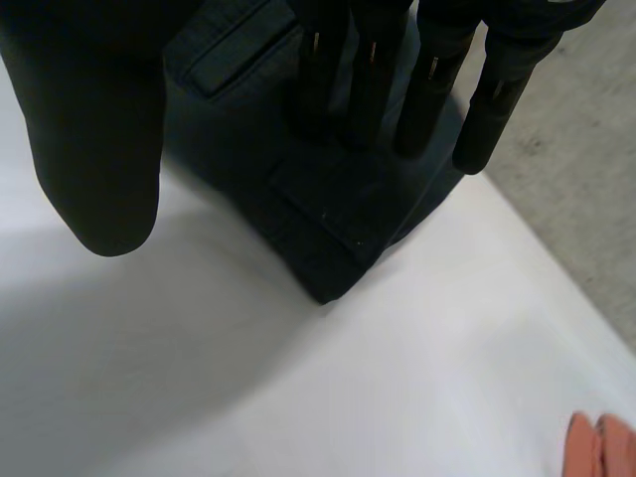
Q: Give me the direct distance from the surface at (x=256, y=364) to the surface at (x=603, y=284). Answer in centimetres. Spell it out.
A: Fifty-five centimetres
Q: How far from the surface at (x=211, y=261) is the surface at (x=191, y=221) (centimetres)? Spell it out.
A: Two centimetres
Q: Tell me the distance from the camera to the surface at (x=603, y=284). Answer in centimetres. Spell it out.
A: Fifty-two centimetres
Q: what depth is the surface at (x=211, y=261) at
Answer in centimetres. Spell it out.
A: Sixteen centimetres
